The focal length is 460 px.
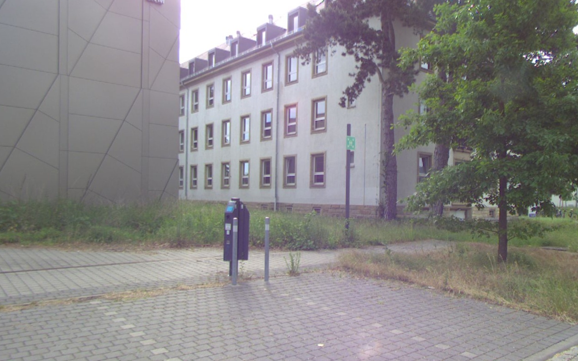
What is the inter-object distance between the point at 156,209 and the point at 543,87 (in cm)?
1086

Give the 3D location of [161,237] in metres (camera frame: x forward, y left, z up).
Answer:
(12.10, 3.31, -1.45)

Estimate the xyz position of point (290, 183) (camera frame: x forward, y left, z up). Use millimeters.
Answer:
(31921, -150, -215)

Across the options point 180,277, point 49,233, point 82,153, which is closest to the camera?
point 180,277

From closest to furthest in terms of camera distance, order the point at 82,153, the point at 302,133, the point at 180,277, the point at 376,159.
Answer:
the point at 180,277 → the point at 82,153 → the point at 376,159 → the point at 302,133

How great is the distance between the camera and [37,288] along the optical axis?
699cm

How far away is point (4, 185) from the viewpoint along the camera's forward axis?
47.9 ft

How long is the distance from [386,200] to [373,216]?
13.3ft

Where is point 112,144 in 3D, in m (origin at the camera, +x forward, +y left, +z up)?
(16.63, 6.22, 1.21)

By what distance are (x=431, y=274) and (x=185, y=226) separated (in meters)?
7.59

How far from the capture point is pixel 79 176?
52.3 feet

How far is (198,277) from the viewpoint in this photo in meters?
8.09

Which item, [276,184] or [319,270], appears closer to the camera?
[319,270]

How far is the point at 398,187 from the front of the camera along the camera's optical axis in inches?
1032

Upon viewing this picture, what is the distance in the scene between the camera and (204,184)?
137 ft

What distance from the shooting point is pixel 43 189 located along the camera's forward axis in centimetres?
1523

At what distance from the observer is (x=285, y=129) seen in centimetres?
3242

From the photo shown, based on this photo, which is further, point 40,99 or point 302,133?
point 302,133

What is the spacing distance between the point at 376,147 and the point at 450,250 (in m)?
15.6

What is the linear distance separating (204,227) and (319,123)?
18897 millimetres

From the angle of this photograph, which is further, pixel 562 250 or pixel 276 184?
pixel 276 184

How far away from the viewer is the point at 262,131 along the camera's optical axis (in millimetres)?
34735

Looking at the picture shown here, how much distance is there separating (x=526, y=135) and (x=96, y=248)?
966 cm
